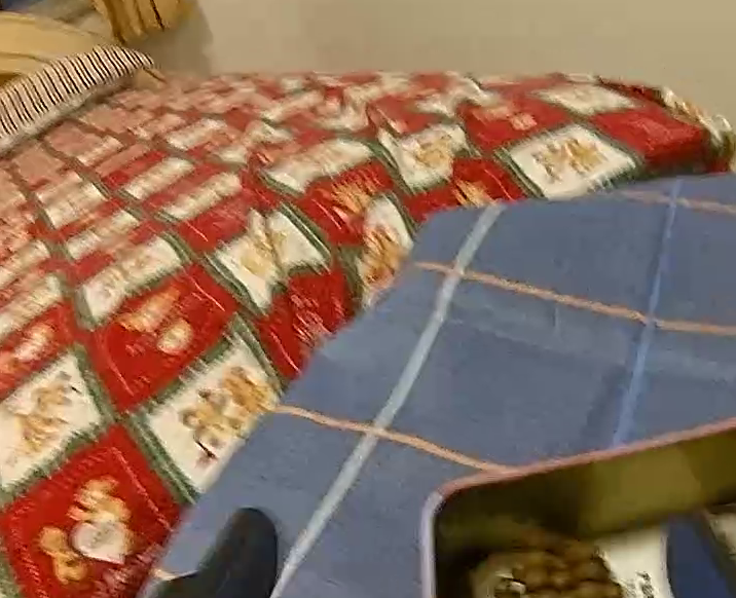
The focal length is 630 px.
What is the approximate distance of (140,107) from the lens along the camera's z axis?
1.281m

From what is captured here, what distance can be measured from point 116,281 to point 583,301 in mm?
336

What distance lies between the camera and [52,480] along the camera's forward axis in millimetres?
297

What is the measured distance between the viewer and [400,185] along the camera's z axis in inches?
16.84

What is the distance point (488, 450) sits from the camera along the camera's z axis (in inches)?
9.06

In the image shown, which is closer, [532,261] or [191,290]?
[532,261]

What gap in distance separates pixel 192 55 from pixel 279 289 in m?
2.132

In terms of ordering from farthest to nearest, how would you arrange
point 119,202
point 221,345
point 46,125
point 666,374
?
point 46,125, point 119,202, point 221,345, point 666,374

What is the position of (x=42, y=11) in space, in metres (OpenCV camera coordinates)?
(-1.150, -0.989, 1.808)

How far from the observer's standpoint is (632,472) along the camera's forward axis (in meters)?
0.163

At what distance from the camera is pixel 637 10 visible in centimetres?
129.1

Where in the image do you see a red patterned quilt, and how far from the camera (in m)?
(1, 362), 0.406 m

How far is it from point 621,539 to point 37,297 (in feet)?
1.638

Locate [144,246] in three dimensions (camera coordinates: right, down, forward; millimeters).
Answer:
(-184, -45, 495)

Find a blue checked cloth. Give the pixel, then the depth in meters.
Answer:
(669,279), 0.272 meters

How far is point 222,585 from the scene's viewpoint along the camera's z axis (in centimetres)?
9.0

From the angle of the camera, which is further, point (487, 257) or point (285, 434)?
point (487, 257)

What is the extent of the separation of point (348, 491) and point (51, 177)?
0.997 meters

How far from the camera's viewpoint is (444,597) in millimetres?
156
